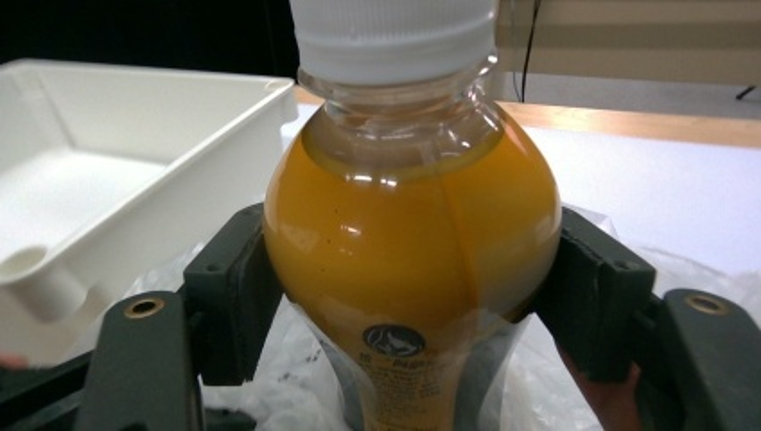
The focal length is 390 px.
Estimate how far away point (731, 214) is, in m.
0.24
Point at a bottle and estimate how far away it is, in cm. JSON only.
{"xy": [413, 202], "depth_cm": 6.4}
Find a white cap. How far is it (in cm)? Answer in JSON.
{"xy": [374, 42], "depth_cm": 5.8}
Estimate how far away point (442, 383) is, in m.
0.08
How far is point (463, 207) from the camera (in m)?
0.06
